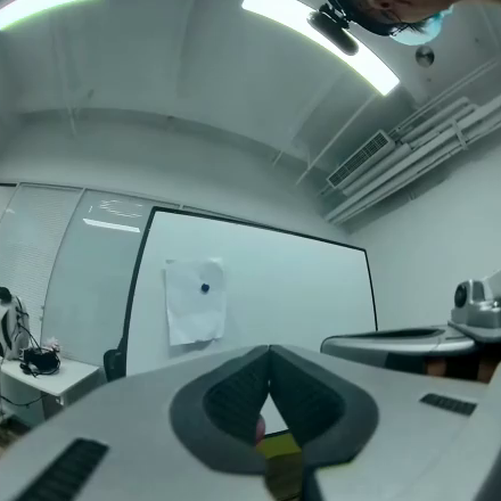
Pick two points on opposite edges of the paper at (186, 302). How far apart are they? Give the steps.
Physical size ≈ 21.0 cm
Edge pixels: (165, 304), (225, 300)
Apparent size = √((225 − 165)² + (304 − 300)²) = 60 px
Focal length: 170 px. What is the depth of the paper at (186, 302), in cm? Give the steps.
Distance = focal length × physical size / apparent size = 170 × 21.0 / 60 = 59.5 cm
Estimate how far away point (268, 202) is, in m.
2.113
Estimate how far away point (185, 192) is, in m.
1.657
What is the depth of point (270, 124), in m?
1.669
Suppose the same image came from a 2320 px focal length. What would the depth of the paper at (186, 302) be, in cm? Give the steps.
Distance = focal length × physical size / apparent size = 2320 × 21.0 / 60 = 812.0 cm
